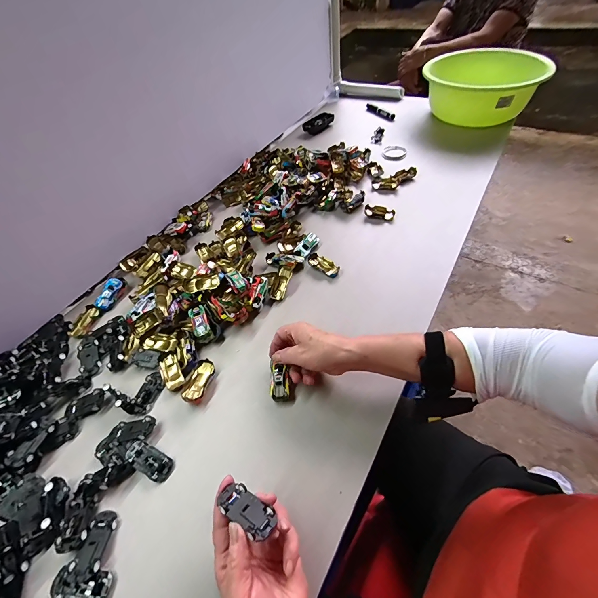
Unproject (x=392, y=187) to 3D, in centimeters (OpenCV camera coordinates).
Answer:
(21.3, -25.6, 72.1)

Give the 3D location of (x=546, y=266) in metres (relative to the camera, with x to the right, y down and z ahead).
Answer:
(1.197, -0.159, 1.523)

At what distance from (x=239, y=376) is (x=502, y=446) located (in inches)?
39.28

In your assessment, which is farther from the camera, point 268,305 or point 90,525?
point 268,305

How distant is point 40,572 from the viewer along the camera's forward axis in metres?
0.345

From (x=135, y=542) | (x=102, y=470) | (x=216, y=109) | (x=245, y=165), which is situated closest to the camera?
(x=135, y=542)

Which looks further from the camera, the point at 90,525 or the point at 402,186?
the point at 402,186

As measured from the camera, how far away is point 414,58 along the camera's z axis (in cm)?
122.2

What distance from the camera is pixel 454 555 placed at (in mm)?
332

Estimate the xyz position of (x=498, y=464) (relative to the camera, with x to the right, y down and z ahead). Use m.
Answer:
(0.315, 0.261, 0.497)

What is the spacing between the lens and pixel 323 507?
36.3cm

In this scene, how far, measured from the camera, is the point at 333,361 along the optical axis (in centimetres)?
39.3

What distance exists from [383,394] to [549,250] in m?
1.719

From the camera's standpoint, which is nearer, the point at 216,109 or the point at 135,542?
the point at 135,542

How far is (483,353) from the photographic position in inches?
13.67

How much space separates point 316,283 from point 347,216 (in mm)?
205

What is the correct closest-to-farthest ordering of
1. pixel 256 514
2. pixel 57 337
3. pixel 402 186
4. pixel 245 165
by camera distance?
1. pixel 256 514
2. pixel 57 337
3. pixel 402 186
4. pixel 245 165

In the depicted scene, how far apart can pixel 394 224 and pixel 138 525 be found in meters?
0.643

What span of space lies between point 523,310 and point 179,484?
1459 millimetres

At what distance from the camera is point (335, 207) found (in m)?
0.707

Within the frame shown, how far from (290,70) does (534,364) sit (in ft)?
3.427

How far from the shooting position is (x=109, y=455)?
414mm

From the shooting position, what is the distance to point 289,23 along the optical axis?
886 mm
